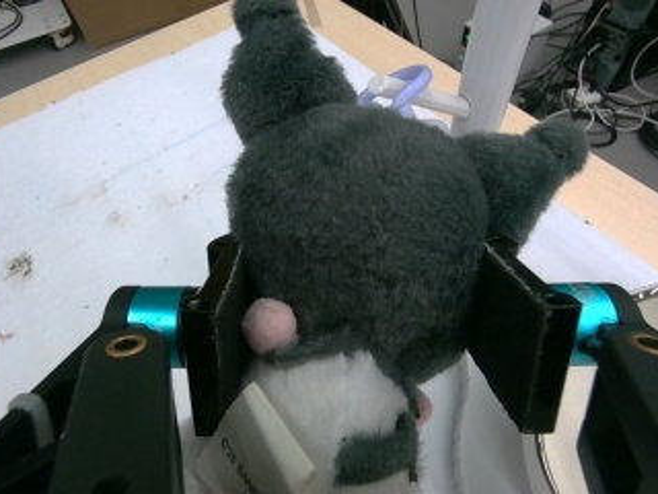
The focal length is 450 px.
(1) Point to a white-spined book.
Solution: There isn't a white-spined book in this view.
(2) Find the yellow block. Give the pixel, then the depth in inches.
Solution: I can't see the yellow block here.
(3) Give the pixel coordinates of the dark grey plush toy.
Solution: (358, 217)
